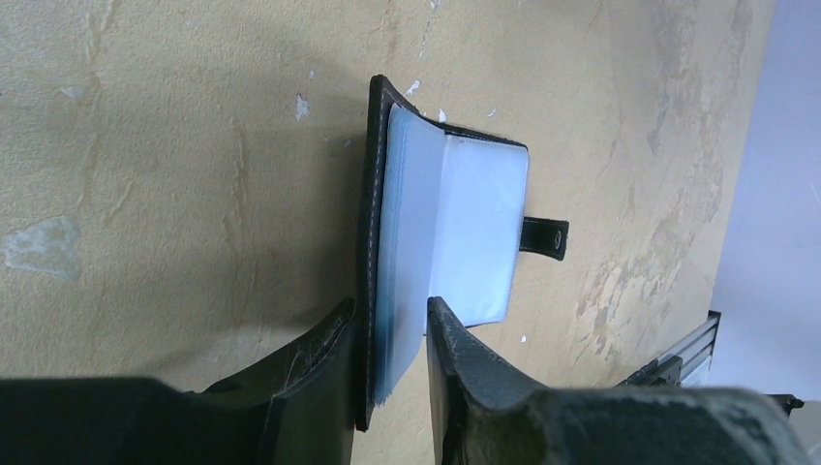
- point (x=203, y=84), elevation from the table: 0 mm
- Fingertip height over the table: 36 mm
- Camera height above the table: 144 mm
